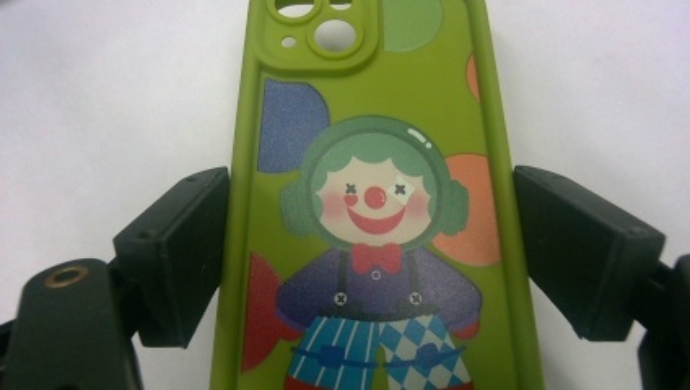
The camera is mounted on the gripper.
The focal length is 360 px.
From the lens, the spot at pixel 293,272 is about 7.9 cm away.
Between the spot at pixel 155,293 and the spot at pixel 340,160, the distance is 4.9 cm.
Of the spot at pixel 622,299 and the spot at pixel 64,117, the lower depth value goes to the spot at pixel 622,299.
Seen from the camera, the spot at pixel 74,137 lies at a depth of 13.3 cm.
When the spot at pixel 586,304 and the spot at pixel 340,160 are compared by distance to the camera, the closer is the spot at pixel 586,304.
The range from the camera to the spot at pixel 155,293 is 6.2 cm.
